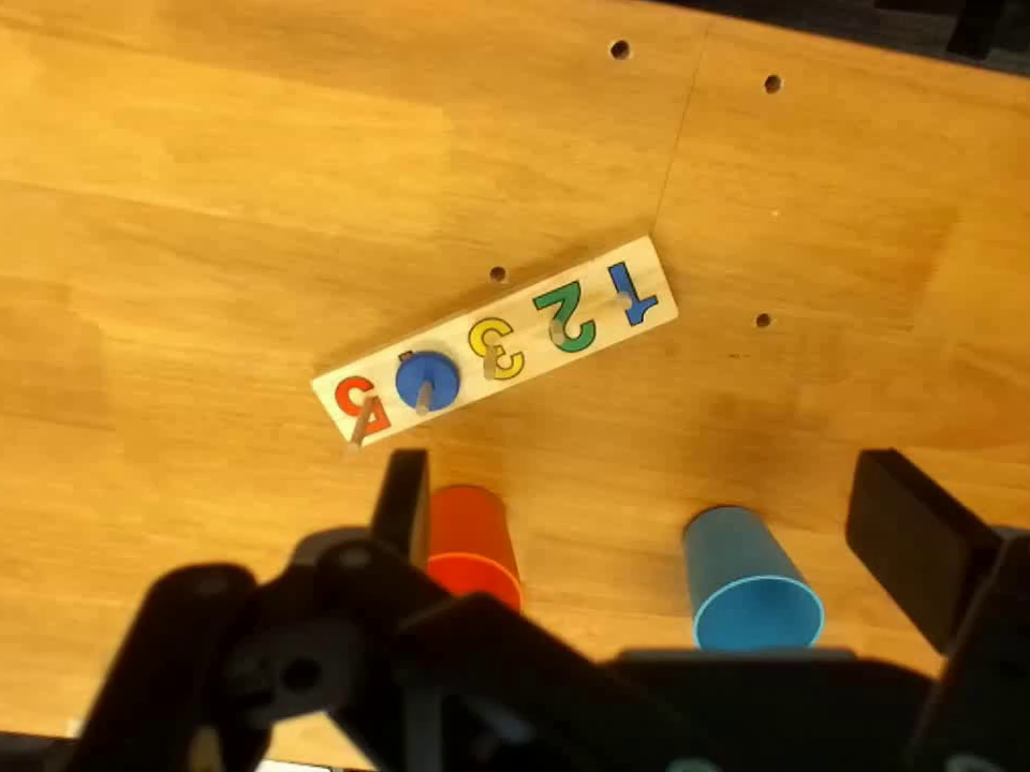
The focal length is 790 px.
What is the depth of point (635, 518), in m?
0.535
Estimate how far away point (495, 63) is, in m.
0.405
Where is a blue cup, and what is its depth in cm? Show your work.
Position in the image: (756, 607)
Endpoints: (688, 585), (798, 572)
Size in pixels = sqrt((798 - 688)**2 + (585 - 572)**2) = 111 px
Physical size ~ 6.6 cm
Distance from the camera = focal length * physical size / size in pixels = 790 * 6.6 / 111 = 47.0 cm
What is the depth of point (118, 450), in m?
0.515
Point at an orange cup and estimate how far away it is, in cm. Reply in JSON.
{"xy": [471, 559], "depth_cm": 47.2}
